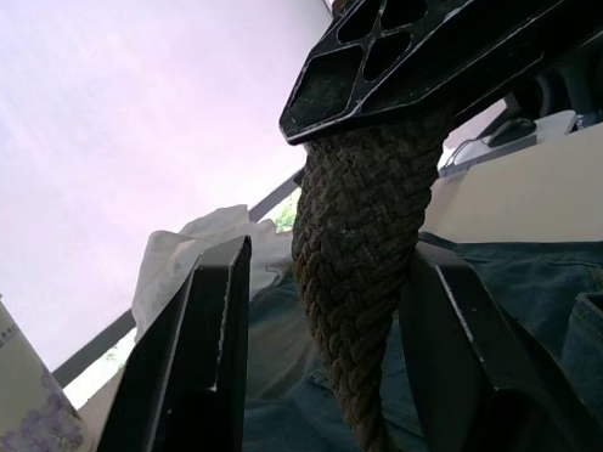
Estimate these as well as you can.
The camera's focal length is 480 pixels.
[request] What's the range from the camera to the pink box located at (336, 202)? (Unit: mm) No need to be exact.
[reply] no pink box visible
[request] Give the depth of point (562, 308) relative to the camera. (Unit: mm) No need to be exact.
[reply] 267 millimetres
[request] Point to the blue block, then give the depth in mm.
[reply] not in this picture
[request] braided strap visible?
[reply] yep
